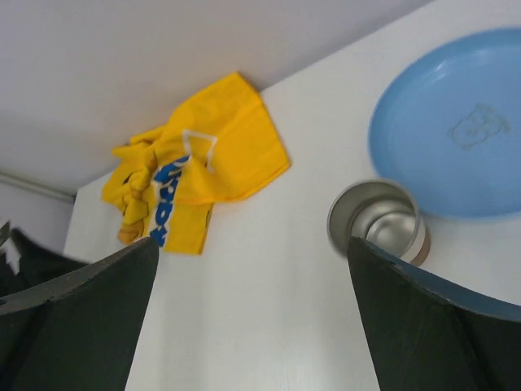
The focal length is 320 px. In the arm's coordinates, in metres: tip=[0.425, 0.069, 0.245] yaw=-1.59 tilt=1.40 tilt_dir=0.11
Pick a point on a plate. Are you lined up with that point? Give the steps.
Plate: pixel (445, 126)
Spot straight below the gripper: (391, 305)
Gap right in the picture ≈ 0.092 m
Gap up in the picture ≈ 0.167 m
Picture right, in the arm's axes = (cos(yaw), sin(yaw)) = (cos(-1.59), sin(-1.59)) = (-0.019, -1.000)
Picture up, in the arm's axes = (-sin(yaw), cos(yaw)) = (1.000, -0.019)
Move = gap right × picture right + gap up × picture up = 0.092 × (-0.019, -1.000) + 0.167 × (1.000, -0.019) = (0.165, -0.095) m
New position = tip + move = (0.425, 0.069) + (0.165, -0.095) = (0.590, -0.026) m
Distance to move = √(0.165² + (-0.095)²) = 0.190 m
Lined up (within 0.02 m)? 0.190 ≥ 0.02, so no
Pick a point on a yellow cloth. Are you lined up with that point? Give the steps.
Yellow cloth: pixel (217, 151)
Spot straight below the gripper: (391, 305)
Gap right in the picture ≈ -0.234 m
Gap up in the picture ≈ 0.274 m
Picture right, in the arm's axes = (cos(yaw), sin(yaw)) = (cos(-1.59), sin(-1.59)) = (-0.019, -1.000)
Picture up, in the arm's axes = (-sin(yaw), cos(yaw)) = (1.000, -0.019)
Move = gap right × picture right + gap up × picture up = -0.234 × (-0.019, -1.000) + 0.274 × (1.000, -0.019) = (0.278, 0.229) m
New position = tip + move = (0.425, 0.069) + (0.278, 0.229) = (0.703, 0.298) m
Distance to move = √(0.278² + 0.229²) = 0.360 m
Lined up (within 0.02 m)? 0.360 ≥ 0.02, so no
